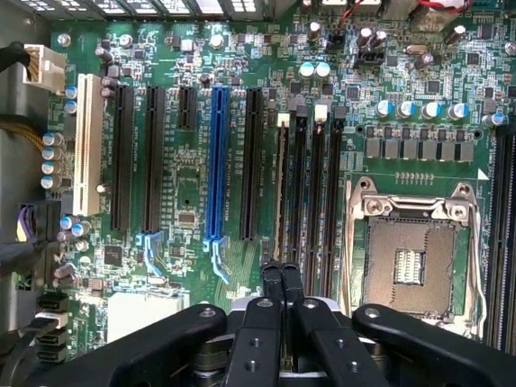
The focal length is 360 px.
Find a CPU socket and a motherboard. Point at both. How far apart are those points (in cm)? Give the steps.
CPU socket: pixel (412, 265), depth ≈ 20.5 cm
Motherboard: pixel (189, 180), depth ≈ 22.0 cm
Gap across the image ≈ 14.1 cm
Depth gap = 22.0 - 20.5 = 1.5 cm
Straight-line distance = √(gap across the image² + depth gap²) = √(14.1² + 1.5²) = 14.2 cm
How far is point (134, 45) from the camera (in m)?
0.222
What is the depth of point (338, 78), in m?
0.209
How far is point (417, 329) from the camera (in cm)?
9.3
